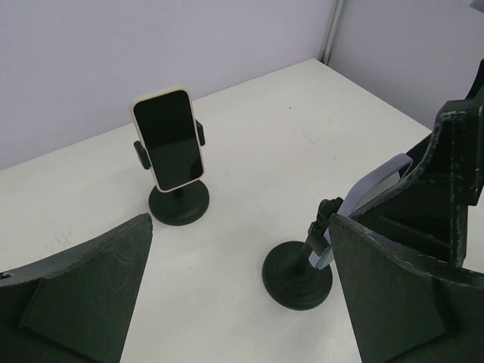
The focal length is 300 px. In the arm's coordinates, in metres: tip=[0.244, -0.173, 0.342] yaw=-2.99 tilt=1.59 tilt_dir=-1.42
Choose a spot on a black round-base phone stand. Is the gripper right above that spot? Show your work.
Black round-base phone stand: at (178, 207)
Going straight down, the gripper lands at: (232, 357)
Gap right in the picture ≈ -0.103 m
Gap up in the picture ≈ 0.234 m
Picture right, in the arm's axes = (cos(yaw), sin(yaw)) = (cos(-2.99), sin(-2.99)) = (-0.989, -0.151)
Picture up, in the arm's axes = (-sin(yaw), cos(yaw)) = (0.151, -0.989)
Move = gap right × picture right + gap up × picture up = -0.103 × (-0.989, -0.151) + 0.234 × (0.151, -0.989) = (0.137, -0.216) m
Goal = tip + move = (0.244, -0.173) + (0.137, -0.216) = (0.381, -0.389) m
Distance to move = √(0.137² + (-0.216)²) = 0.256 m
Lined up (within 0.02 m)? 0.256 ≥ 0.02, so no
